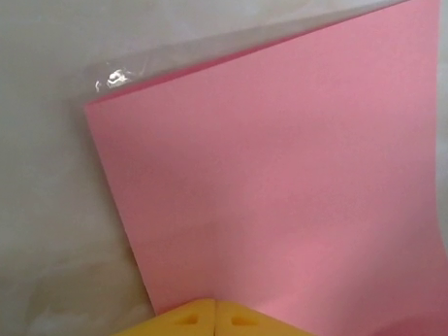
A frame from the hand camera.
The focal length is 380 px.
* **gripper line-up move for the pink paper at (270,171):** Right 12 mm, up 34 mm.
* **axial distance tip to the pink paper:** 12 mm.
